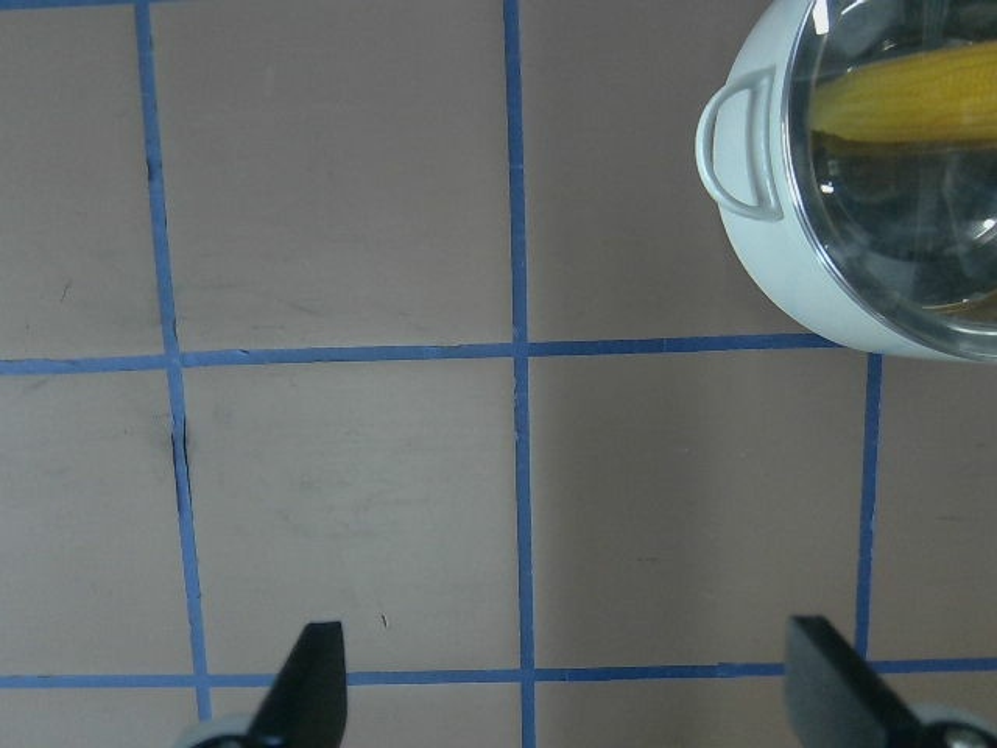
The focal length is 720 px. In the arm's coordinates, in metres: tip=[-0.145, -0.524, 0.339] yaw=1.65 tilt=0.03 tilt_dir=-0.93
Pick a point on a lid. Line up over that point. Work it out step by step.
Lid: pixel (891, 92)
Spot straight below the gripper: (535, 399)
Gap right in the picture ≈ 0.189 m
Gap up in the picture ≈ 0.177 m
Picture right, in the arm's axes = (cos(yaw), sin(yaw)) = (cos(1.65), sin(1.65)) = (-0.079, 0.997)
Picture up, in the arm's axes = (-sin(yaw), cos(yaw)) = (-0.997, -0.079)
Move = gap right * picture right + gap up * picture up = 0.189 * (-0.079, 0.997) + 0.177 * (-0.997, -0.079) = (-0.191, 0.174) m
New position = tip + move = (-0.145, -0.524) + (-0.191, 0.174) = (-0.336, -0.350) m
Distance to move = sqrt((-0.191)^2 + 0.174^2) = 0.258 m
Lined up already (within 0.02 m)? 0.258 >= 0.02, so no
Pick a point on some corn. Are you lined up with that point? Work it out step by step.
Corn: pixel (929, 97)
Spot straight below the gripper: (535, 399)
Gap right in the picture ≈ 0.207 m
Gap up in the picture ≈ 0.173 m
Picture right, in the arm's axes = (cos(yaw), sin(yaw)) = (cos(1.65), sin(1.65)) = (-0.079, 0.997)
Picture up, in the arm's axes = (-sin(yaw), cos(yaw)) = (-0.997, -0.079)
Move = gap right * picture right + gap up * picture up = 0.207 * (-0.079, 0.997) + 0.173 * (-0.997, -0.079) = (-0.189, 0.193) m
New position = tip + move = (-0.145, -0.524) + (-0.189, 0.193) = (-0.334, -0.331) m
Distance to move = sqrt((-0.189)^2 + 0.193^2) = 0.270 m
Lined up (within 0.02 m)? 0.270 >= 0.02, so no
